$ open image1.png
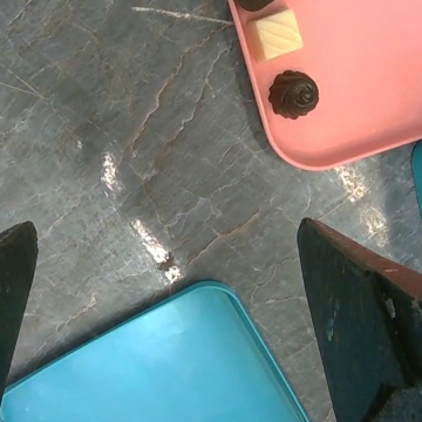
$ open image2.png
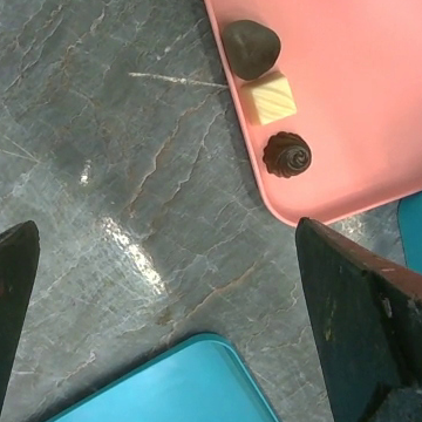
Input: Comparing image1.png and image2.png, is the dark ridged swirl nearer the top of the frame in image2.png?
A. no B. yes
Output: A. no
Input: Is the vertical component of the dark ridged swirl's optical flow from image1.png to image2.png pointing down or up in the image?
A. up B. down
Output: B. down
